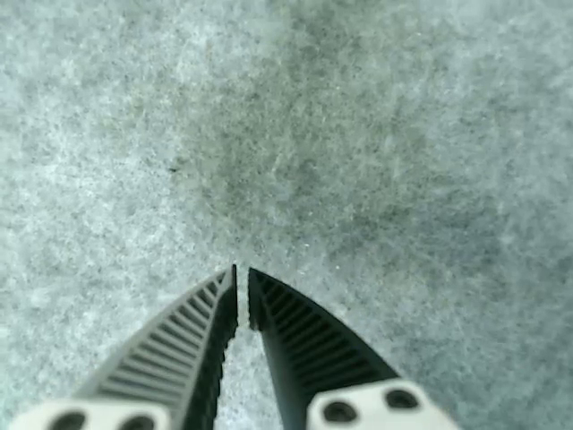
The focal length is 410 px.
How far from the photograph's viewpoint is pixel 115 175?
13.3 cm

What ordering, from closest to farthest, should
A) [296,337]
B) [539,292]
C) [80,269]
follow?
[296,337] → [539,292] → [80,269]

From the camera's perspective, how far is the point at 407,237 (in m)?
0.122

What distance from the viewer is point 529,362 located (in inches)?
4.82

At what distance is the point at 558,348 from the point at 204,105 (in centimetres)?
12.8

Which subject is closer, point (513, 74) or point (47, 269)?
point (513, 74)

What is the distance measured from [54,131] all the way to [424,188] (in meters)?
0.118

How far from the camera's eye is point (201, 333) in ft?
0.303

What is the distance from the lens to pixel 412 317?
0.413 feet

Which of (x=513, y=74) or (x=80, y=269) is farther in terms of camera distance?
(x=80, y=269)

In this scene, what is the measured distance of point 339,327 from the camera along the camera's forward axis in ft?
0.314

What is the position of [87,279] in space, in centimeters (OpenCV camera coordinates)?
(-6.6, 2.4, 14.2)

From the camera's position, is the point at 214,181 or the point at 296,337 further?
the point at 214,181

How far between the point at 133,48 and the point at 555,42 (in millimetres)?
118

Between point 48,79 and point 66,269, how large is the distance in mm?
63

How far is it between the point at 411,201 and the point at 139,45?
9.4cm

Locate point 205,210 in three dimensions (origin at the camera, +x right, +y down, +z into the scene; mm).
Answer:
(-23, 0, 130)

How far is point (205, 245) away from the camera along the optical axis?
0.132m

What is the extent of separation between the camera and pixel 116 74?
127mm

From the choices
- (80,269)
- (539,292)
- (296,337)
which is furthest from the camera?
(80,269)

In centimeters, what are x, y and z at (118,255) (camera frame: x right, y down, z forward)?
(-5.4, 1.5, 13.8)

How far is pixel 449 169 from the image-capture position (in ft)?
0.382

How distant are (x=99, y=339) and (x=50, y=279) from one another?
2.7 cm
